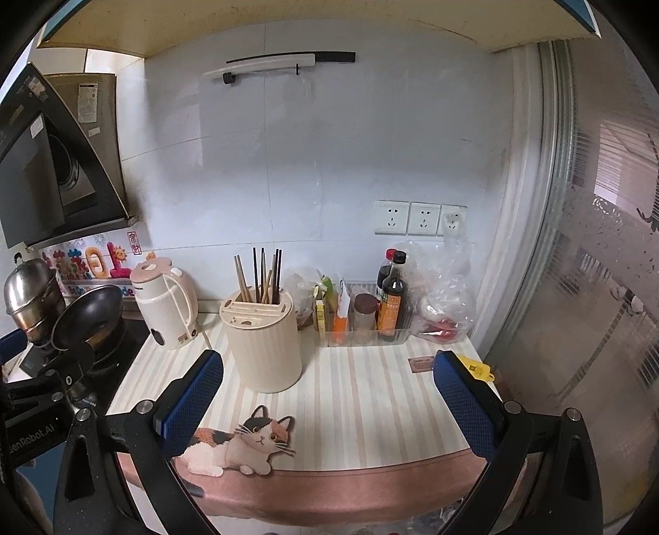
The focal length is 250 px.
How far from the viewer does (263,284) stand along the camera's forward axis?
0.521 metres

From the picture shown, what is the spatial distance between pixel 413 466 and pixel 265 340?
15.06 inches

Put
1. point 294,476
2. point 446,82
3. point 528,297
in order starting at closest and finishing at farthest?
point 294,476, point 446,82, point 528,297

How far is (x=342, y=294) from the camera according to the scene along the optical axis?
0.582m

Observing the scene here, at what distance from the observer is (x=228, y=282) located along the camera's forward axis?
2.355 ft

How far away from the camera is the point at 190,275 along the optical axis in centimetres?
69.6

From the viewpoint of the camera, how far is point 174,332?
594 mm

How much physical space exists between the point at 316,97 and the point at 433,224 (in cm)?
44.9

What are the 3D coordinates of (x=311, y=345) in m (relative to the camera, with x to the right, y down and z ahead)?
(-0.055, 0.171, 0.665)

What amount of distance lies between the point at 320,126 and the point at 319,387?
60.1cm

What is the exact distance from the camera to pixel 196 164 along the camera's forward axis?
1.694 feet

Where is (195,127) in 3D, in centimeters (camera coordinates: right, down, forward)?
(-32.9, -37.3, 46.2)

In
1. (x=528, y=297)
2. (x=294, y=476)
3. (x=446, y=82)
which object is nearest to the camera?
(x=294, y=476)

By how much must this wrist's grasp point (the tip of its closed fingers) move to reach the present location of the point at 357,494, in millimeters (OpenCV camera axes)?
(45, 346, 202)

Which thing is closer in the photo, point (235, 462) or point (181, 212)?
point (235, 462)

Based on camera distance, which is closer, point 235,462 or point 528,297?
point 235,462

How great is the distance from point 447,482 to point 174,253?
897 millimetres

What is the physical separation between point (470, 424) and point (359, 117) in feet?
1.950

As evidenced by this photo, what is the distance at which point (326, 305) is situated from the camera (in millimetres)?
625

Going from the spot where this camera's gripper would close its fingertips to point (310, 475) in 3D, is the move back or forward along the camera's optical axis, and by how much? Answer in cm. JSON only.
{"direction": "forward", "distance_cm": 23.7}

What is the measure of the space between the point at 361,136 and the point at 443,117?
0.721 feet

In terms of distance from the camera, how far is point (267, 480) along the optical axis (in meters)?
0.348

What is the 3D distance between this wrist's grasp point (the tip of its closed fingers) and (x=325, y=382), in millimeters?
477

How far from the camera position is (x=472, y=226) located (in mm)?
651

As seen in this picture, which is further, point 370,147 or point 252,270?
point 252,270

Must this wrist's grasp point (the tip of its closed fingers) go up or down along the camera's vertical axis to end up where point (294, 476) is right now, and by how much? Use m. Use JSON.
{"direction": "down", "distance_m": 0.325}

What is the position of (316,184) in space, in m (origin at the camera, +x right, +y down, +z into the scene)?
(-0.038, -0.233, 0.576)
